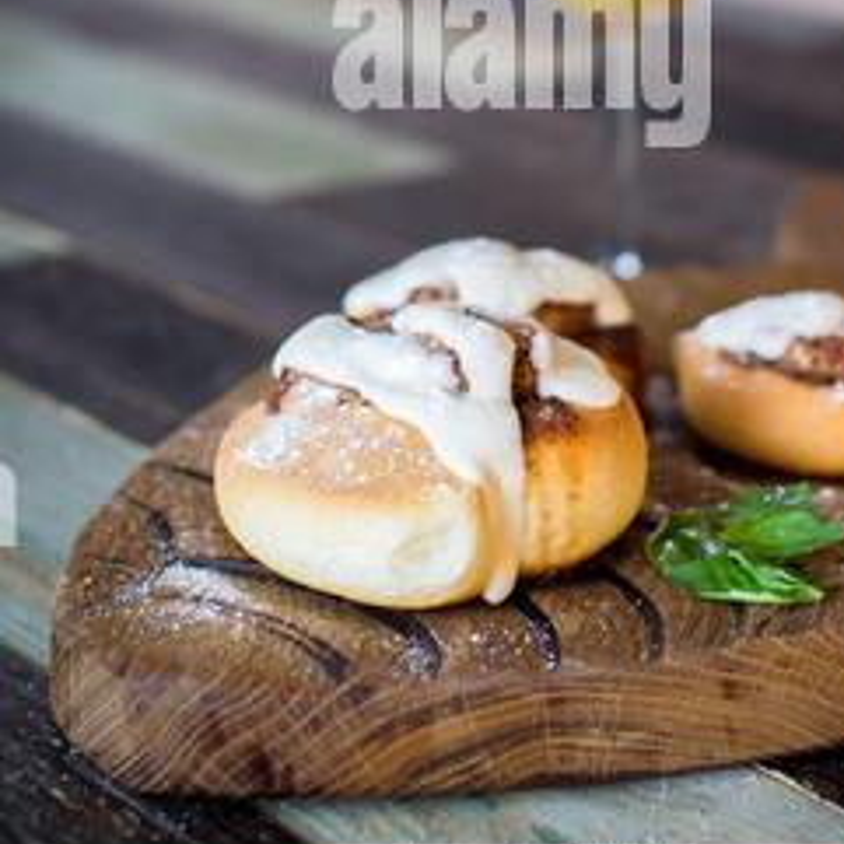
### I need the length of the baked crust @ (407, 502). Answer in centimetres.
around 8.7 centimetres

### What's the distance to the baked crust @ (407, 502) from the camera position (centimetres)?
Roughly 71.7 centimetres.

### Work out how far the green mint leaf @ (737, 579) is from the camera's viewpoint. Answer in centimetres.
That's 73.9 centimetres.

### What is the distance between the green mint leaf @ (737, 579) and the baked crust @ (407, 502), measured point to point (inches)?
roughly 2.9 inches

